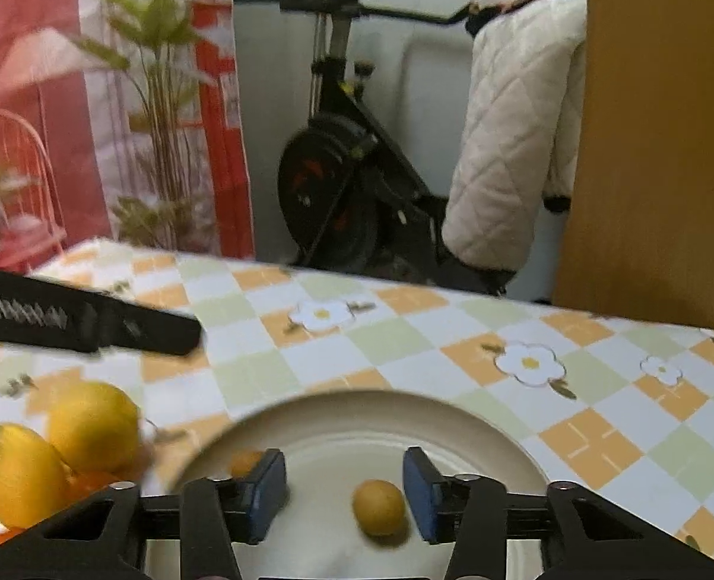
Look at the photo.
Of the spot at pixel <302, 567> and the spot at pixel <540, 386>, the lower depth value goes to the spot at pixel <302, 567>.
The distance from the spot at pixel <130, 221> to the spot at pixel <346, 478> is 97.4 centimeters.
From where the picture was taken, the spot at pixel <157, 107> is about 92.7 centimeters away.
The camera is separated from the spot at pixel <116, 406> by 22.3 centimeters.
The camera is separated from the spot at pixel <346, 478> by 22.6 centimeters.
In the comparison between the spot at pixel <130, 221> and the spot at pixel <673, 292>, the closer to the camera is the spot at pixel <673, 292>.
The spot at pixel <540, 386> and the spot at pixel <157, 107> sit about 101.4 centimeters from each other.
